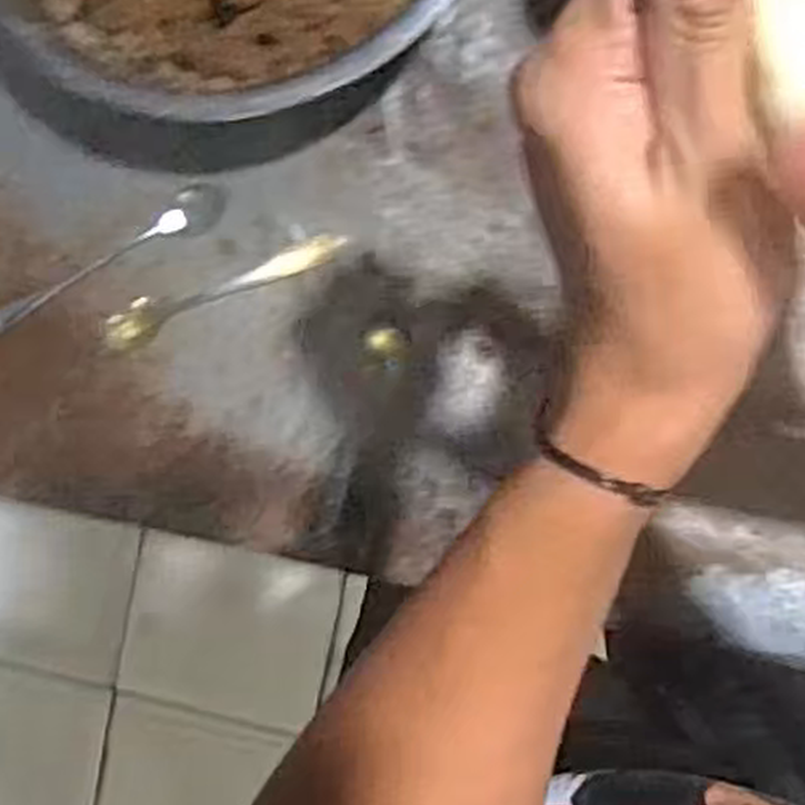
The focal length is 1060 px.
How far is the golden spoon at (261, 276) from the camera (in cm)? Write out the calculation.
Edges: (102, 338), (340, 235)
Real size across the line of sight ≈ 17.4 cm
Apparent size = √((340 − 102)² + (338 − 235)²) = 259 px
Distance from the camera = focal length × real size / apparent size = 1060 × 17.4 / 259 = 71.2 cm
